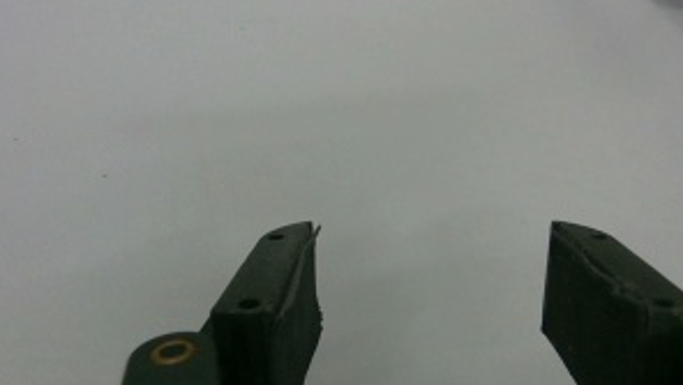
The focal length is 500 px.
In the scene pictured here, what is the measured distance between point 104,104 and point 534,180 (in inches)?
5.74

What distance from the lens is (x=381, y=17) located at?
20.3cm

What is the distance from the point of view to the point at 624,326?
2.68 inches

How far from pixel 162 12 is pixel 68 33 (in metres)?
0.031

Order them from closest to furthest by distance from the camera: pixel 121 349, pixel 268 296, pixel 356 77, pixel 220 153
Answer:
pixel 268 296 < pixel 121 349 < pixel 220 153 < pixel 356 77

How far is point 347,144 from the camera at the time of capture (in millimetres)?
173

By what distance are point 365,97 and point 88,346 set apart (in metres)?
0.116

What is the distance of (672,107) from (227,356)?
0.670ft

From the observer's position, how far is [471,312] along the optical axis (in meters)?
0.147

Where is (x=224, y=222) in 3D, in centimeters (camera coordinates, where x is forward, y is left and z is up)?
(15.5, 3.5, -0.9)

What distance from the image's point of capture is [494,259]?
0.156 m

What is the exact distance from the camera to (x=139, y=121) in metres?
0.170

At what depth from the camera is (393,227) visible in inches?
6.27

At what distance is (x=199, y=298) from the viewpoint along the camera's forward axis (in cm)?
14.3

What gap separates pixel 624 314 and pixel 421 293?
83 millimetres

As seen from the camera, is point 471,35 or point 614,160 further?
point 471,35

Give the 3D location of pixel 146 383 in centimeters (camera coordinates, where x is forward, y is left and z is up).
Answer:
(6.3, 2.4, -2.4)

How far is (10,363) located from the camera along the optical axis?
0.130 metres

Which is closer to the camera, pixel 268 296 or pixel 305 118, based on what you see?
pixel 268 296

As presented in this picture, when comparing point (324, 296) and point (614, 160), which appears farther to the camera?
point (614, 160)

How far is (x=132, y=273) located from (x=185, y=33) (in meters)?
0.090

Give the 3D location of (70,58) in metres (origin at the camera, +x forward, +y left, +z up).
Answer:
(0.177, 0.089, 0.044)

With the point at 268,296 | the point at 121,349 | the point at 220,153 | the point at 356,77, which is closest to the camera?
the point at 268,296
